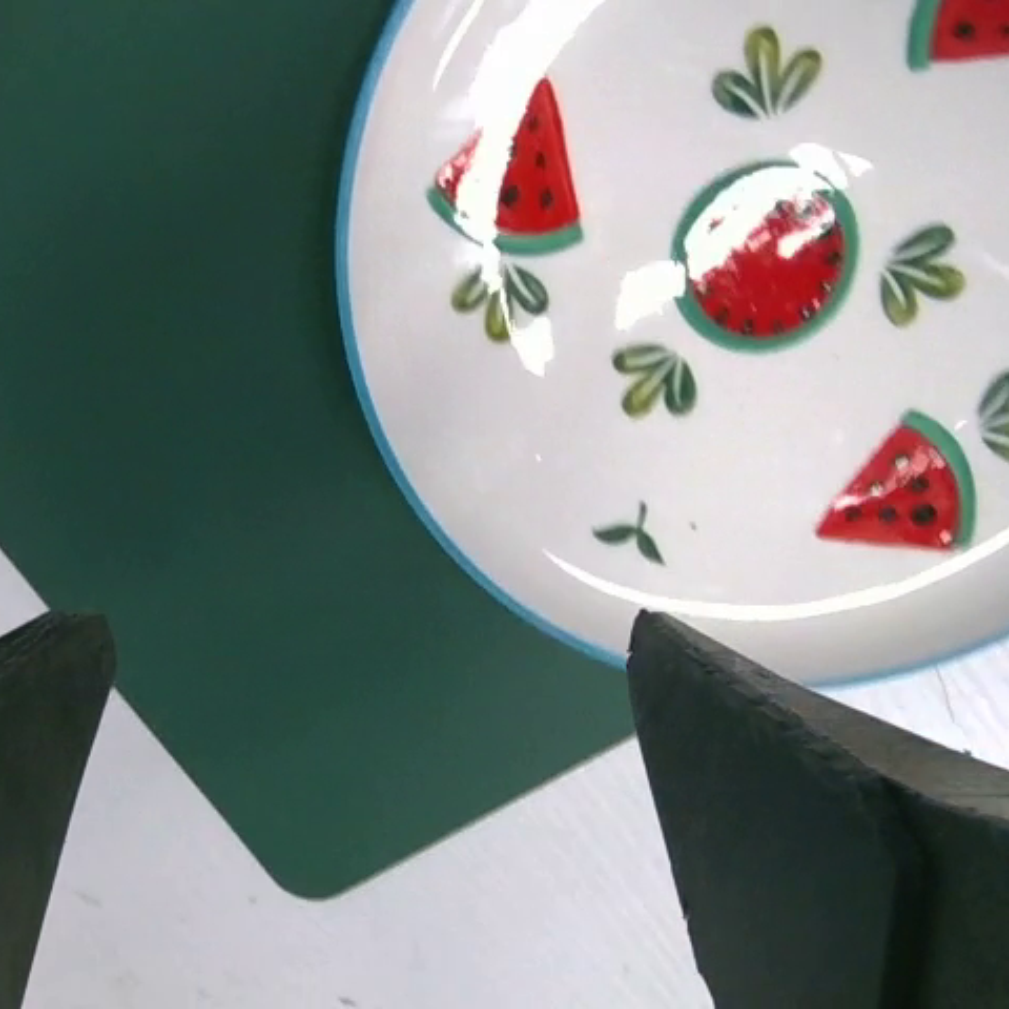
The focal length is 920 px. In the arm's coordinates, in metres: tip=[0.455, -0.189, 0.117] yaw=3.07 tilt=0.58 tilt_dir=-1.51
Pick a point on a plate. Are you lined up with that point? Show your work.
Plate: pixel (799, 352)
Spot straight below the gripper: (391, 497)
Error right in the image ~ 0.095 m
Error up in the image ~ 0.035 m
Image right, in the arm's axes = (cos(yaw), sin(yaw)) = (cos(3.07), sin(3.07)) = (-0.997, 0.072)
Image up, in the arm's axes = (-sin(yaw), cos(yaw)) = (-0.072, -0.997)
Move = error right * image right + error up * image up = 0.095 * (-0.997, 0.072) + 0.035 * (-0.072, -0.997) = (-0.097, -0.028) m
New position = tip + move = (0.455, -0.189) + (-0.097, -0.028) = (0.358, -0.217) m
Length of the move = sqrt((-0.097)**2 + (-0.028)**2) = 0.101 m
Lined up (within 0.02 m)? 0.101 >= 0.02, so no
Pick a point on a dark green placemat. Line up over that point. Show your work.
Dark green placemat: pixel (19, 177)
Spot straight below the gripper: (391, 497)
Error right in the image ~ -0.096 m
Error up in the image ~ 0.074 m
Image right, in the arm's axes = (cos(yaw), sin(yaw)) = (cos(3.07), sin(3.07)) = (-0.997, 0.072)
Image up, in the arm's axes = (-sin(yaw), cos(yaw)) = (-0.072, -0.997)
Move = error right * image right + error up * image up = -0.096 * (-0.997, 0.072) + 0.074 * (-0.072, -0.997) = (0.090, -0.081) m
New position = tip + move = (0.455, -0.189) + (0.090, -0.081) = (0.545, -0.270) m
Length of the move = sqrt(0.090**2 + (-0.081)**2) = 0.121 m
Lined up to begin with (within 0.02 m)? 0.121 >= 0.02, so no
